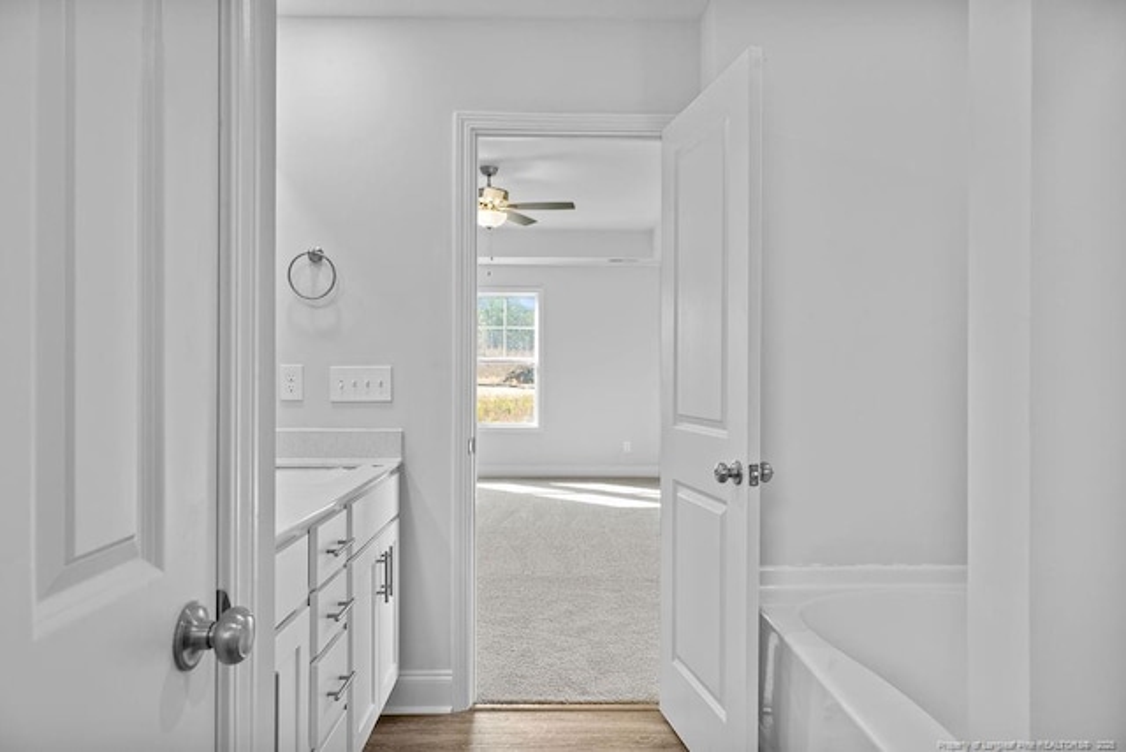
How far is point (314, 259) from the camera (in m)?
2.73
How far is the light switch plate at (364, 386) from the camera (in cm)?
273.4
